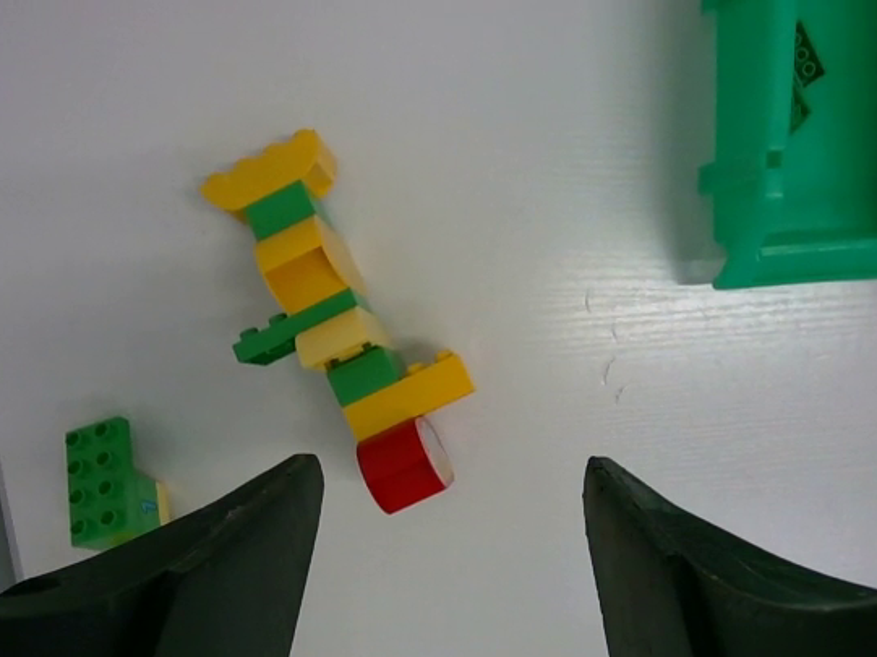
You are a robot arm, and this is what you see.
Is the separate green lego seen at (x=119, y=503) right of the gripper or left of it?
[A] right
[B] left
[B] left

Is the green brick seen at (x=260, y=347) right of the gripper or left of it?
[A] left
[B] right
[A] left

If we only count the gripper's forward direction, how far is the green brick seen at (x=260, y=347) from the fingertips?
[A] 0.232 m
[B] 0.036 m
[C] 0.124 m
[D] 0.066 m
[C] 0.124 m

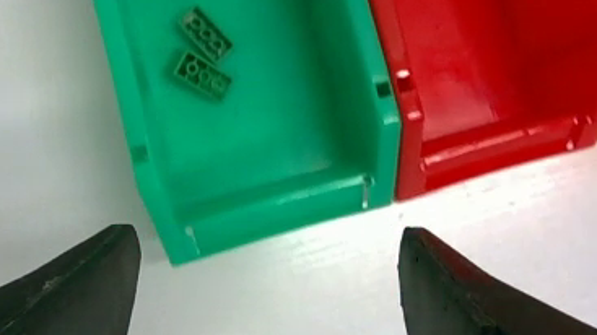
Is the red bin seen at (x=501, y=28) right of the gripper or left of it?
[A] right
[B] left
[A] right

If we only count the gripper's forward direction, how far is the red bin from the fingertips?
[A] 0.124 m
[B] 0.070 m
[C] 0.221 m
[C] 0.221 m

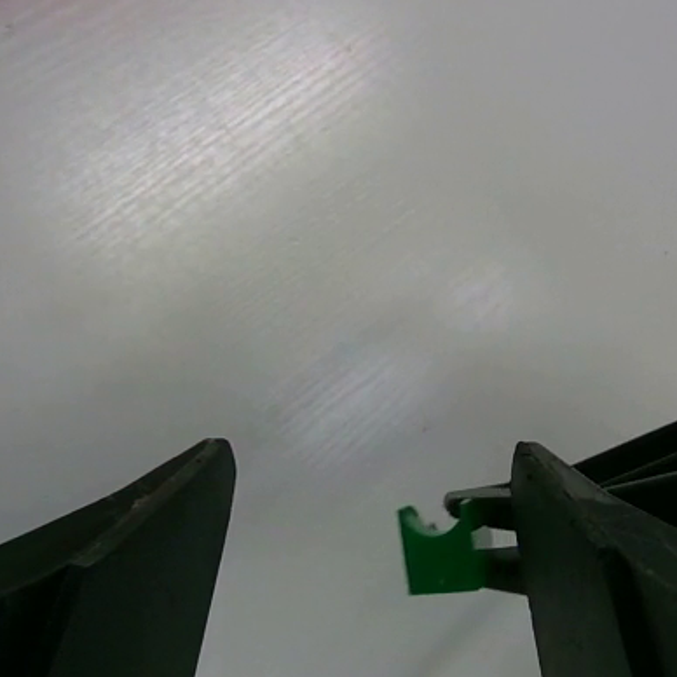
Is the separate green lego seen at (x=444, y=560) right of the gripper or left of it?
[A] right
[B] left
[A] right

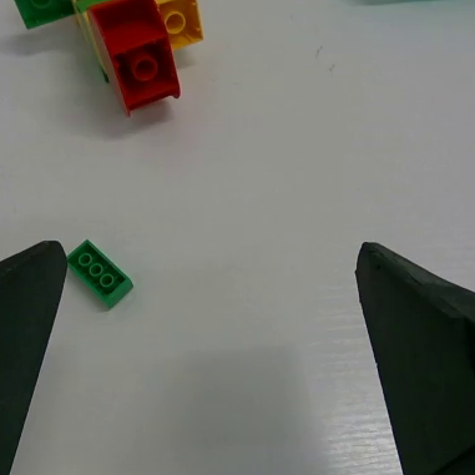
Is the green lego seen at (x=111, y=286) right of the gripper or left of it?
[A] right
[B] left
[B] left

